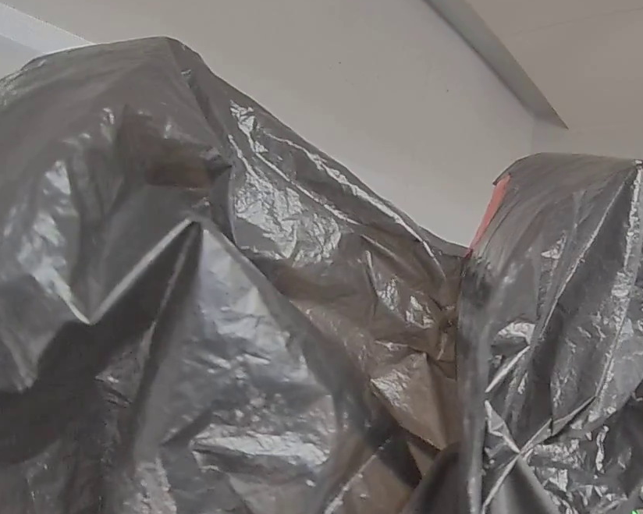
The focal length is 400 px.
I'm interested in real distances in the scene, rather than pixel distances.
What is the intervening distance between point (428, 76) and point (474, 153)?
0.705 feet

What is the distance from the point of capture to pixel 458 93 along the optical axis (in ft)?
2.54

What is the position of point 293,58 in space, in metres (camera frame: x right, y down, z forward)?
(-0.051, -0.269, 0.538)

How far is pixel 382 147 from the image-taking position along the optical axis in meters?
0.66

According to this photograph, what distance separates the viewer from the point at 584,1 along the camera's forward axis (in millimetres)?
477

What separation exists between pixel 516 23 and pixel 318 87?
0.38 meters

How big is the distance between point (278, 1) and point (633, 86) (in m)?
0.71

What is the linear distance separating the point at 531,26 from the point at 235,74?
20.16 inches

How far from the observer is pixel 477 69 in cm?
81.2

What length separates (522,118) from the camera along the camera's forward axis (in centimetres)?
95.9

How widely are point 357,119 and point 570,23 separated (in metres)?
0.41

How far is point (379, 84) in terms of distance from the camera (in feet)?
2.09

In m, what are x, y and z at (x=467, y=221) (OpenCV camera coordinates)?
(0.305, -0.076, 0.816)

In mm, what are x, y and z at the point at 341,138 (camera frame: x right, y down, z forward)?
(24, -176, 603)

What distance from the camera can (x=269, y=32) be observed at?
512 mm

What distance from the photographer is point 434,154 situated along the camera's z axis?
2.424ft

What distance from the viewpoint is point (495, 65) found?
829mm
